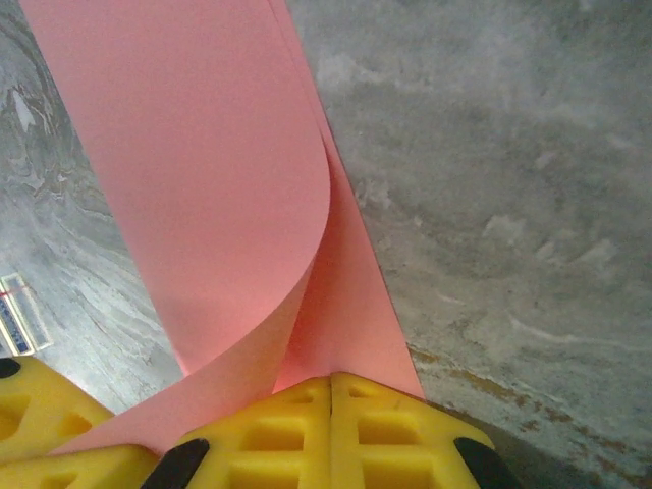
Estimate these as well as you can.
Depth estimate for the spot at (209, 115), please.
8.9 cm.
Determine whether the pink paper at (204, 183) is located at a distance greater than 20 cm from the camera.
Nope.
Along the viewing direction, how far away is the spot at (29, 33)?
14.5 cm.
Which is further off, the spot at (77, 287) or the spot at (317, 74)?
The spot at (77, 287).
